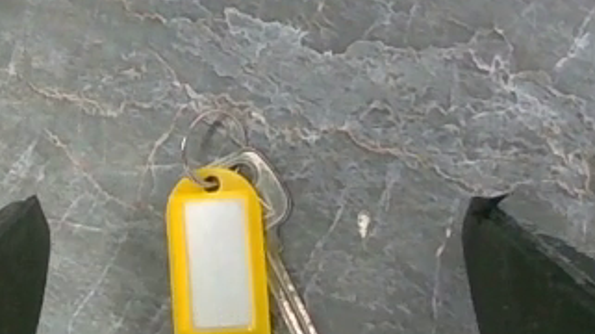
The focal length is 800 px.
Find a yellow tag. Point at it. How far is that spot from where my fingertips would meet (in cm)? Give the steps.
Where the fingertips would meet: pixel (254, 217), depth ~ 15.0 cm
Yellow tag: pixel (215, 218), depth ~ 18.2 cm
Forward = object depth - fingertip depth = 18.2 - 15.0 = 3.2 cm
Right of the fingertips ~ -0.9 cm
Down from the fingertips ~ 0.4 cm
Distance = sqrt(forward**2 + right**2 + down**2) = sqrt(3.2**2 + (-0.9)**2 + 0.4**2) = 3.3 cm
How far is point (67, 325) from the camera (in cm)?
18.4
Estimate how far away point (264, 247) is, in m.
0.184
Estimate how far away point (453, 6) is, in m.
0.196
